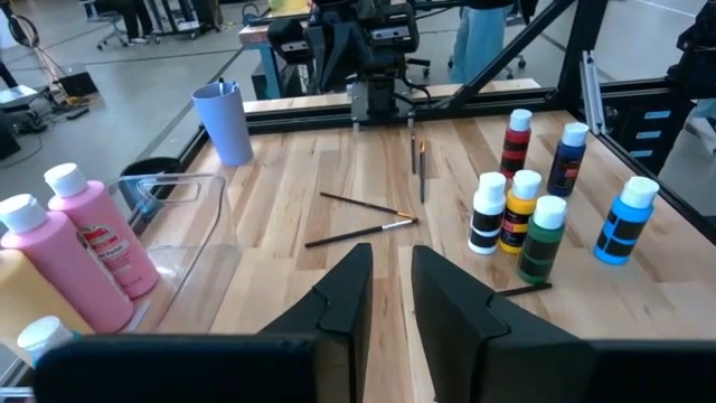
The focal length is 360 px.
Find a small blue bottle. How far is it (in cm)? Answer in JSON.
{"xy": [573, 144], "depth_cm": 45.7}
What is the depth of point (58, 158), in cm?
272.0
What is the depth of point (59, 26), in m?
4.80
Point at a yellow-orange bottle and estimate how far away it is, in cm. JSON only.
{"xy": [30, 300], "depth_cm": 28.9}
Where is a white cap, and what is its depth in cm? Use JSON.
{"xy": [24, 216], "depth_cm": 29.8}
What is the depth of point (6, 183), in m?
2.48
